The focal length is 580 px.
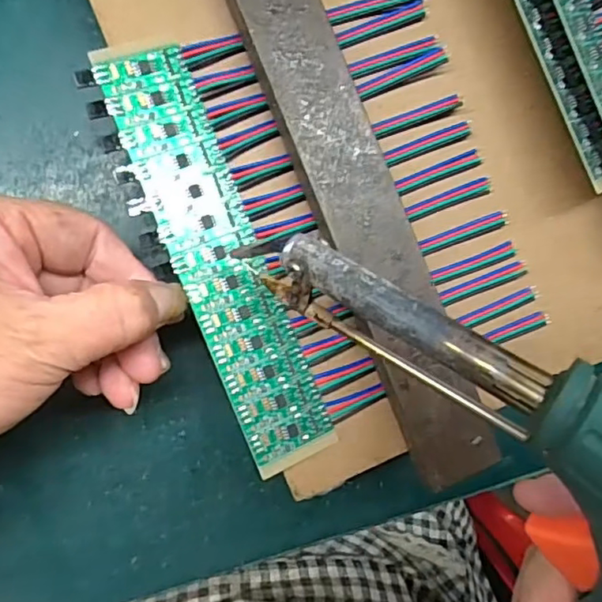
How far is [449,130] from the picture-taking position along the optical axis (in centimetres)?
23.1

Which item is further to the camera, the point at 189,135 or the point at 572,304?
the point at 572,304

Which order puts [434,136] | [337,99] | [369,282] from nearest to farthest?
[369,282], [337,99], [434,136]

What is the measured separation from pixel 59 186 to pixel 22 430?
104mm

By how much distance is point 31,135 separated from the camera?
0.244 metres

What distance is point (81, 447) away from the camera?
24.5cm

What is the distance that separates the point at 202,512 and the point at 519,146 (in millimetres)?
204

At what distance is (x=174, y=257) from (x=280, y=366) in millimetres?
57

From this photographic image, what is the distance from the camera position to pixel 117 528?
24.7cm

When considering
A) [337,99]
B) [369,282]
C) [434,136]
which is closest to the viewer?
[369,282]

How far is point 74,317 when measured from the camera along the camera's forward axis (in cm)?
17.3

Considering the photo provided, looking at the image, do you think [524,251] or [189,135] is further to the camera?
[524,251]

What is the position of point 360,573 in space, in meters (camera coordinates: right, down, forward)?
(0.030, 0.137, 0.290)

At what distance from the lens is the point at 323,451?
0.222m

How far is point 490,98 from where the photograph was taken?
0.762ft

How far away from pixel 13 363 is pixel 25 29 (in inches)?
6.25

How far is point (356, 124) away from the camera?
0.687 ft

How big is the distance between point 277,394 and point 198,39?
0.450 ft

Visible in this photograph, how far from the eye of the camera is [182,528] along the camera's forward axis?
251 mm

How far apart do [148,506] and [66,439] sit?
4.5cm

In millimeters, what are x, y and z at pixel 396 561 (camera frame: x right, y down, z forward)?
(51, 137, 305)

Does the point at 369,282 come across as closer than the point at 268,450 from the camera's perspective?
Yes

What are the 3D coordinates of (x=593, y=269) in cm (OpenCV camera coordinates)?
(12.2, -1.3, 24.1)
